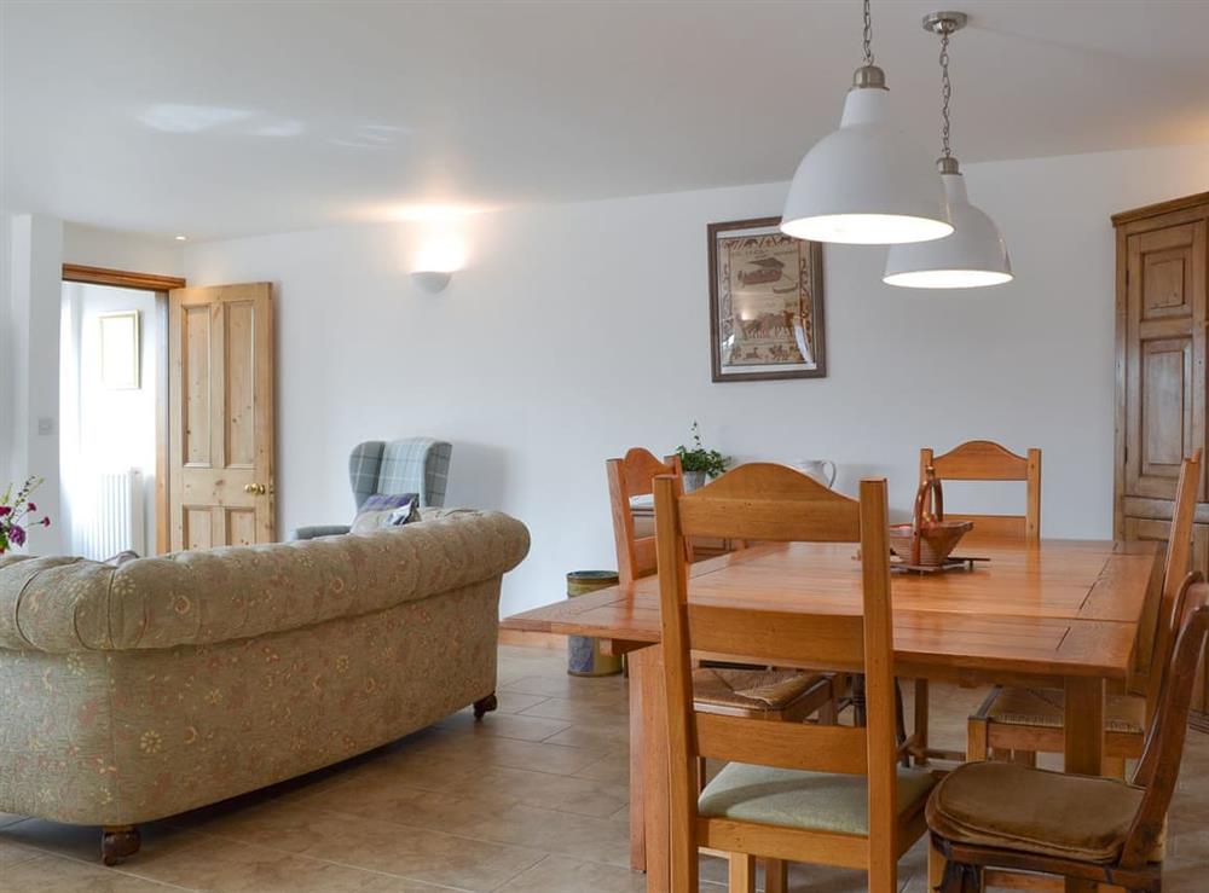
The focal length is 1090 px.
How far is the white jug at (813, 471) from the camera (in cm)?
506.6
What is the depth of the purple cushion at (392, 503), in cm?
530.1
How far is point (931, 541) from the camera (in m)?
2.63
